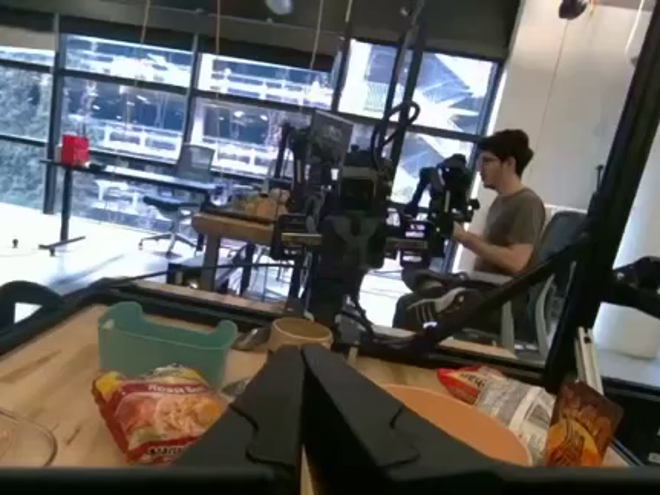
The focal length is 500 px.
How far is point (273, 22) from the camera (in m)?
3.97
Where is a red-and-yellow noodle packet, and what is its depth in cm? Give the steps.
Position in the image: (160, 406)
Edges: (110, 431), (206, 383)
Size in pixels = sqrt((206 - 110)^2 + (431 - 383)^2) = 107 px
True size: about 9.8 cm
Depth = focal length * true size / size in pixels = 500 * 9.8 / 107 = 45.8 cm
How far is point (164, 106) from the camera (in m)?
4.21
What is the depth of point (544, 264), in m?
0.70
